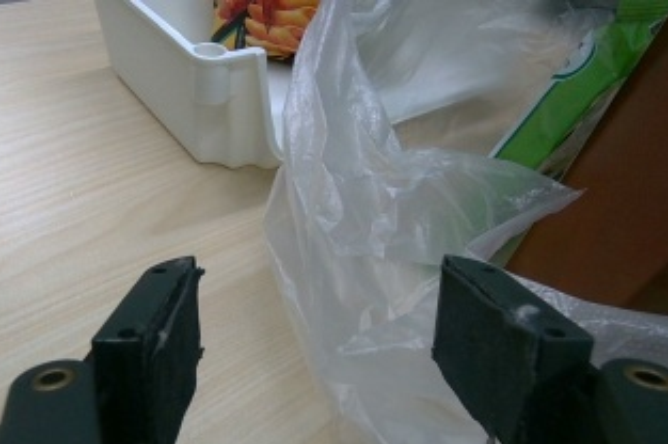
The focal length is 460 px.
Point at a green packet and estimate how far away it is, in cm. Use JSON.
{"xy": [541, 144], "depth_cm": 17.2}
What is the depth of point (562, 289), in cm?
17.1
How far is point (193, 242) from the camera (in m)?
0.245
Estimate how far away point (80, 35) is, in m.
0.406
